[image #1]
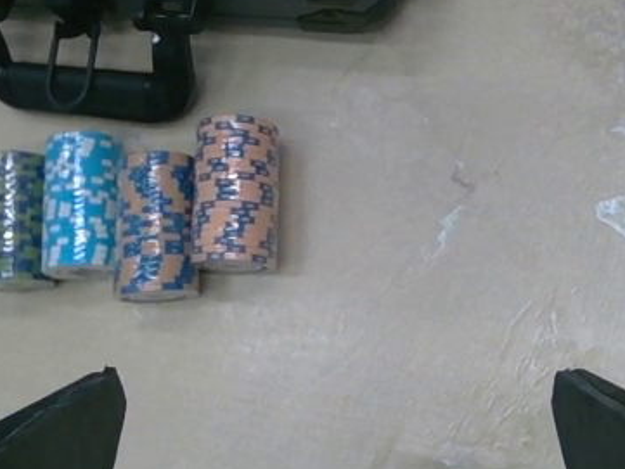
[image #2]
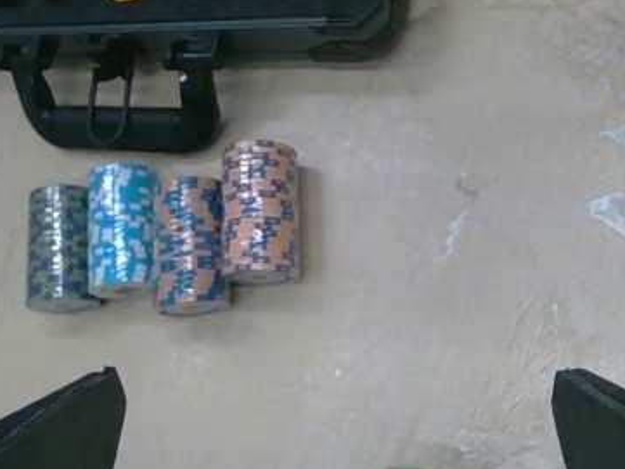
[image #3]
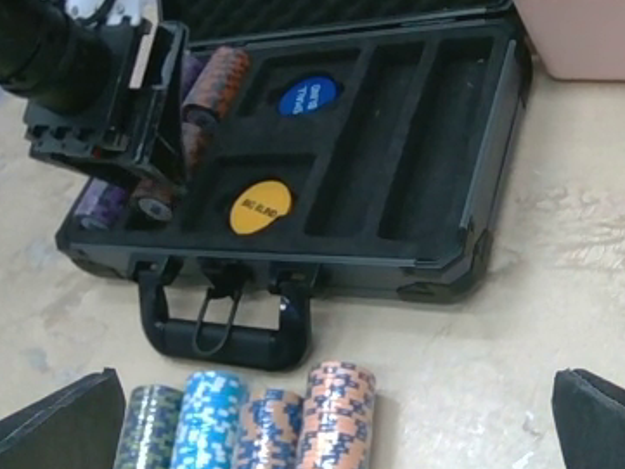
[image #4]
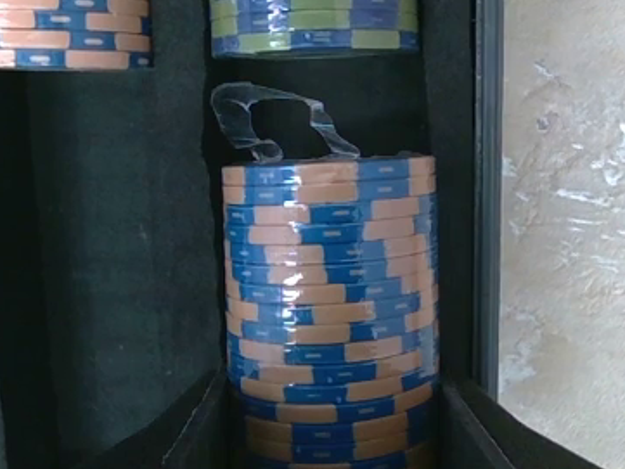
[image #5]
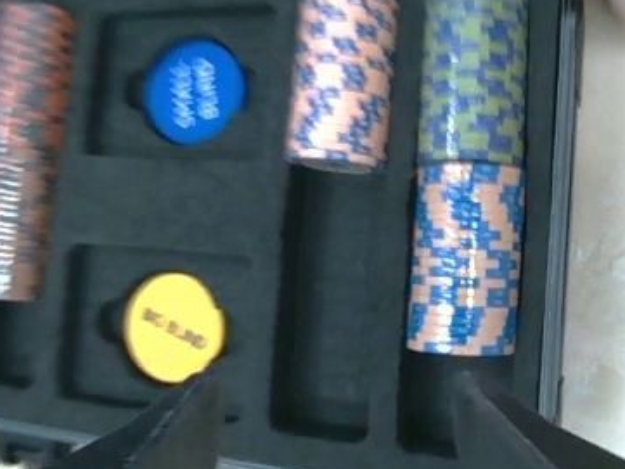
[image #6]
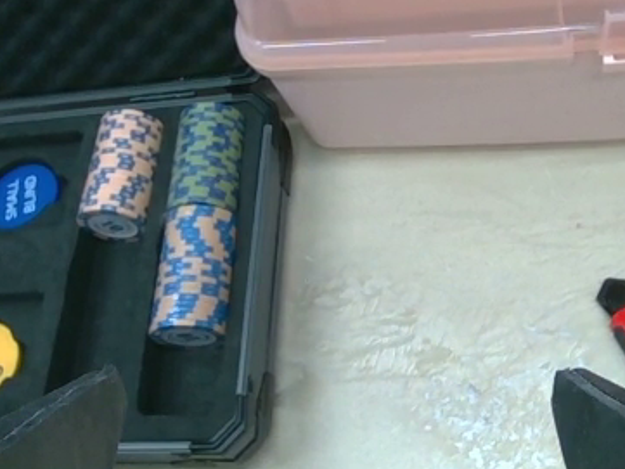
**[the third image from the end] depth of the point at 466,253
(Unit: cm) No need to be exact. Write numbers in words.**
Fifteen centimetres.

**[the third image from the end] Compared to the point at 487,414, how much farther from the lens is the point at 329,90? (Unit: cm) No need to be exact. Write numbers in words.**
Five centimetres.

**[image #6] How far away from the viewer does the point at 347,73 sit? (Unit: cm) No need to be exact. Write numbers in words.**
Thirty-eight centimetres.

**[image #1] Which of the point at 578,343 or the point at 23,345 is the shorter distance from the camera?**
The point at 578,343.

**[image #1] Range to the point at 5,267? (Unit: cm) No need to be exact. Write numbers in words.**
Thirty-eight centimetres.

